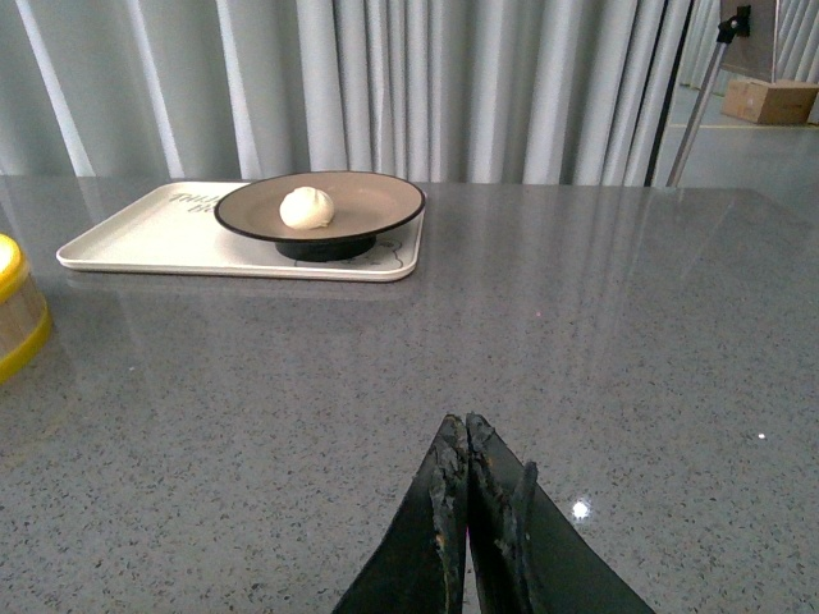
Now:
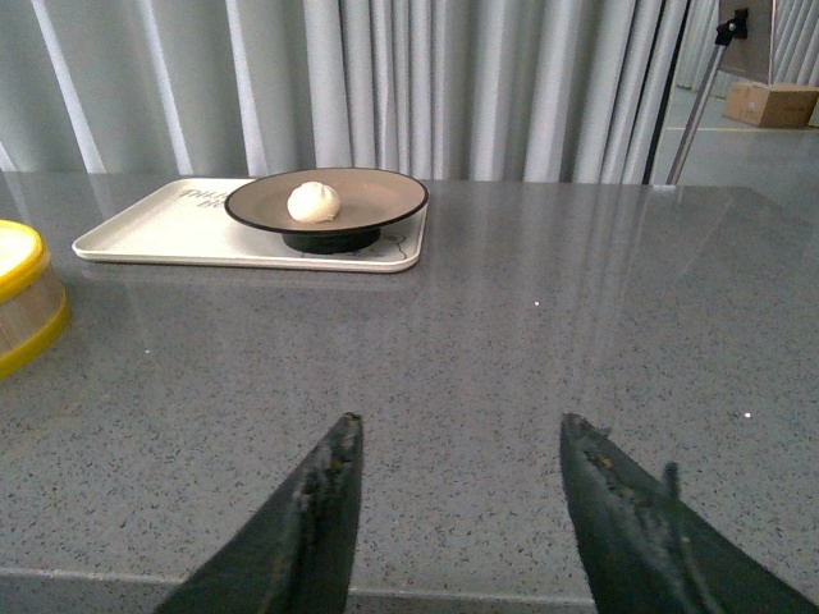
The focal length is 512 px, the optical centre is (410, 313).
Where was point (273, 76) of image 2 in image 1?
[265, 76]
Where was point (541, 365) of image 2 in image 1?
[544, 381]
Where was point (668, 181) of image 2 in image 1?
[669, 182]
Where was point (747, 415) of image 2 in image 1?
[762, 436]
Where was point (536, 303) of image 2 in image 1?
[538, 314]
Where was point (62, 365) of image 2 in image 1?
[41, 384]
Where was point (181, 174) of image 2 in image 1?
[171, 177]
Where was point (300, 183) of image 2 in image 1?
[292, 188]
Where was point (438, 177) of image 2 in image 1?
[435, 179]
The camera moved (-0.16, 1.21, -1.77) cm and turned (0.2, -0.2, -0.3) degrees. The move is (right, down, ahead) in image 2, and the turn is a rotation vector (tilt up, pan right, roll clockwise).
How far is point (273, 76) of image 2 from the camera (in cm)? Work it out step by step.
In image 1: (265, 76)
Lens distortion: small
Corrected for the turn = (265, 76) rotated by (-0.2, 0.2, 0.3) degrees = (268, 78)
Disparity in x = 268 - 273 = -5 px, too small to triangulate
Estimated depth ~ 75.0 cm
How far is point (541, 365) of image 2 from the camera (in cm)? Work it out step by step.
In image 1: (544, 381)
Lens distortion: small
Corrected for the turn = (544, 381) rotated by (-0.2, 0.2, 0.3) degrees = (546, 384)
Disparity in y = 384 - 365 = 19 px
Pixels from centre = 384 - 313 = 71 px
Depth = (focal length * move down - pixels from centre * move ahead) / disparity = (512 * 1.21 - 71 * (-1.77)) / 19 = (619.52 - (-125.67)) / 19 = 745.19 / 19 = 39.2 cm
